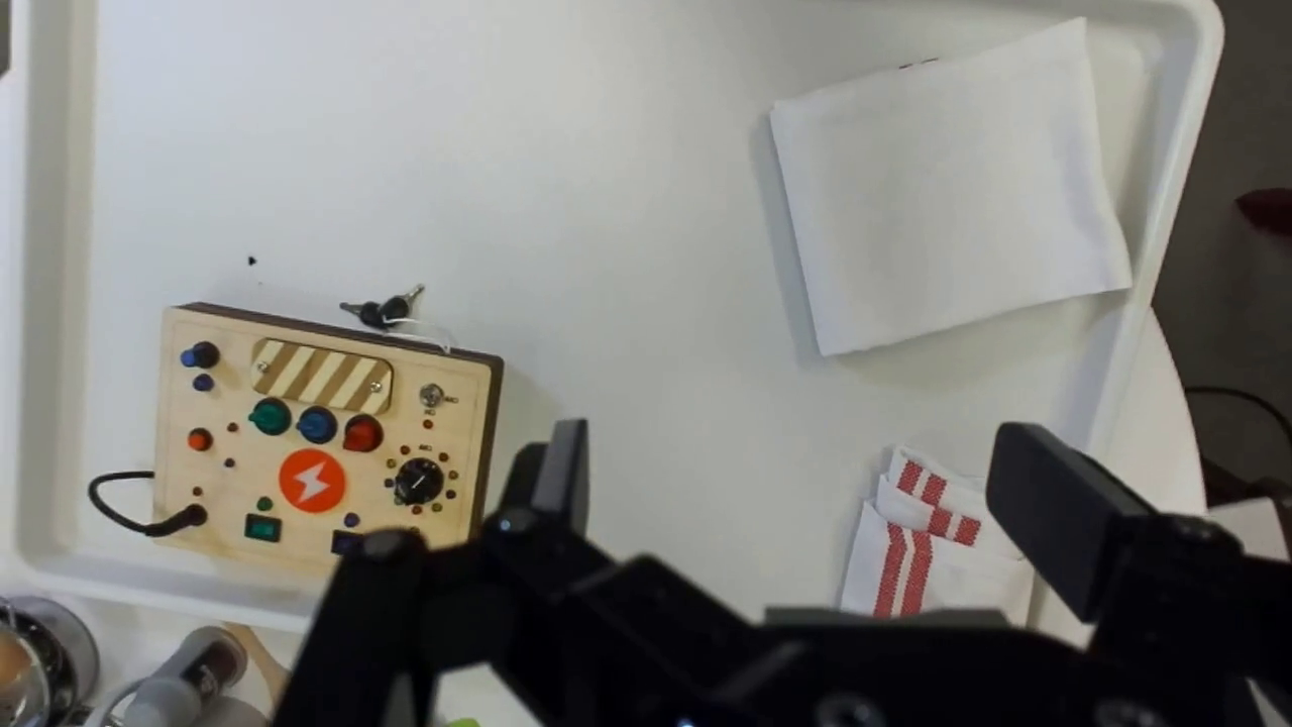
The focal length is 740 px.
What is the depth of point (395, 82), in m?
0.440
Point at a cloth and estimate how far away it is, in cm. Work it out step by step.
Location: (957, 228)
Opposite edges: (793, 225), (1100, 153)
Size in pixels = sqrt((1100 - 793)^2 + (225 - 153)^2) = 315 px
True size: about 17.5 cm
Depth = focal length * true size / size in pixels = 740 * 17.5 / 315 = 41.1 cm
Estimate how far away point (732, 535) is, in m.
0.468
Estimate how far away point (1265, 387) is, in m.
1.243
